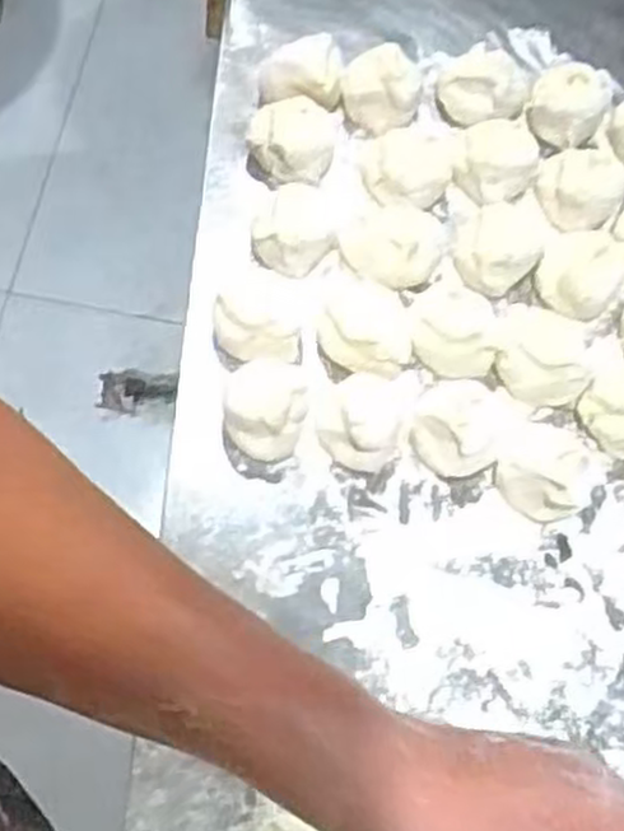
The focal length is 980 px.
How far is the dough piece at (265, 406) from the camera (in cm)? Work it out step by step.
Edges: (266, 360), (266, 463)
Real span ≈ 5.4 cm
Span in the image = 463 − 360 = 103 px
Depth = focal length × real span / span in the image = 980 × 5.4 / 103 = 51.4 cm
